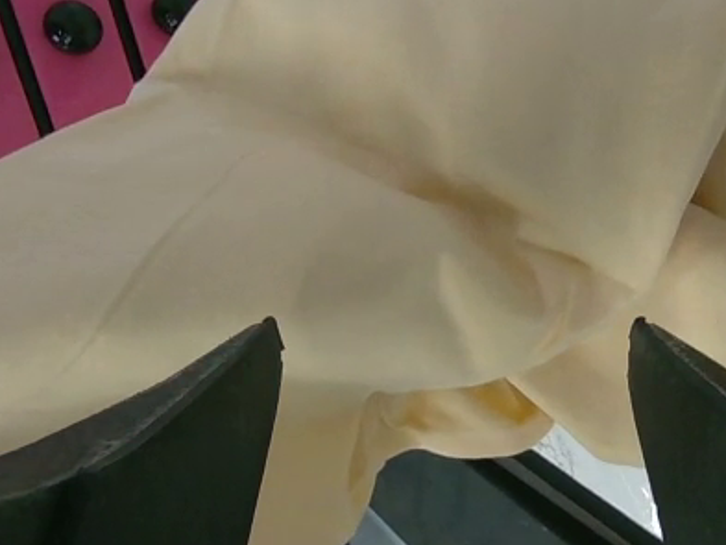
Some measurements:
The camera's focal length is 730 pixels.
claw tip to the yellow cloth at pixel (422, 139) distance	2.8 in
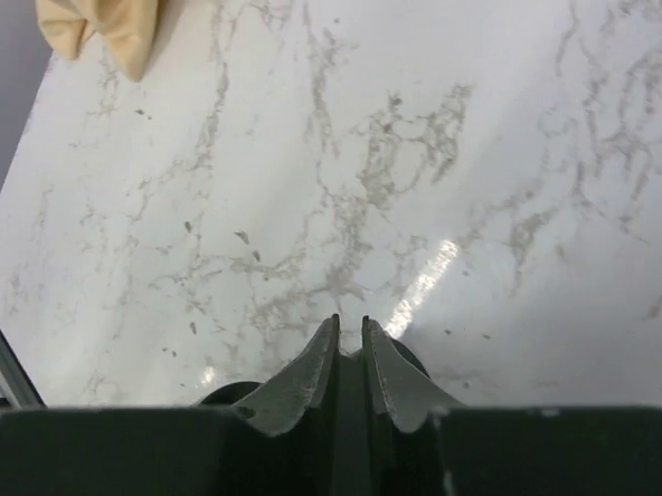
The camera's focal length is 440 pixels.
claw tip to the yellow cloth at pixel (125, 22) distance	14.6 in
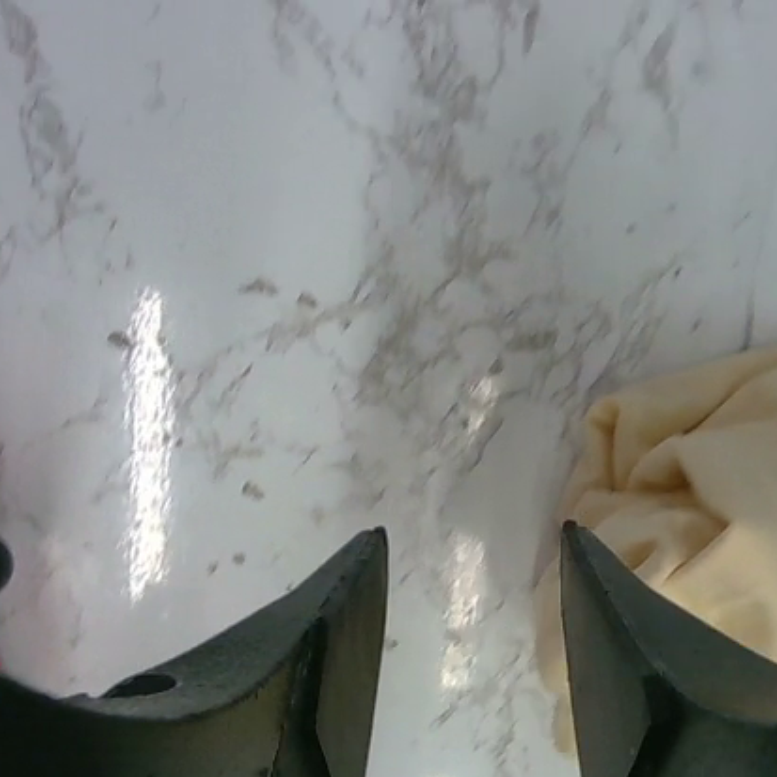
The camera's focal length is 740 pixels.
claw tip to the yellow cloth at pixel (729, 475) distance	5.8 in
